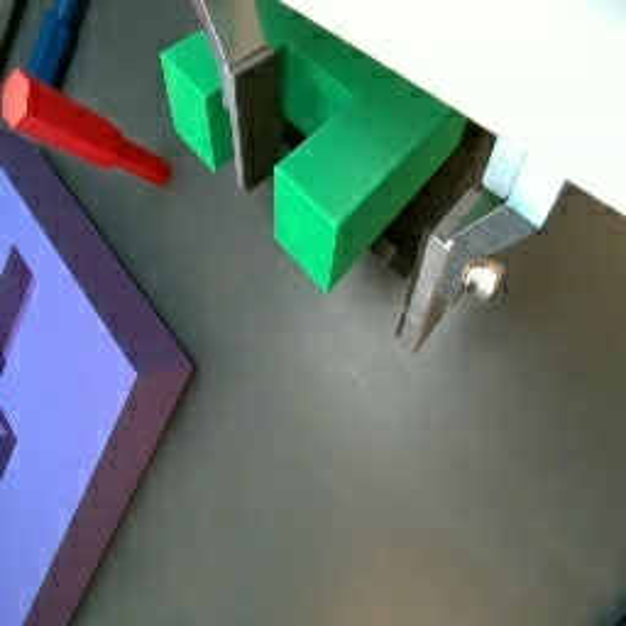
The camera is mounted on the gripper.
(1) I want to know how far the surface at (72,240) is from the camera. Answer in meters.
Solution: about 0.266 meters
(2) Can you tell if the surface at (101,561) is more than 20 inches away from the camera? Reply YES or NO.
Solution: NO
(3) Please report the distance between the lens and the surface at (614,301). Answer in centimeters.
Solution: about 17.3 centimeters
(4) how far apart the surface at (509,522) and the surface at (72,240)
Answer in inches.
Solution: about 11.8 inches
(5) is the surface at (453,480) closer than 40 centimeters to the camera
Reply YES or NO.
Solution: YES
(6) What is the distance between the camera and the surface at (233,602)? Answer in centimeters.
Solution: about 25.0 centimeters
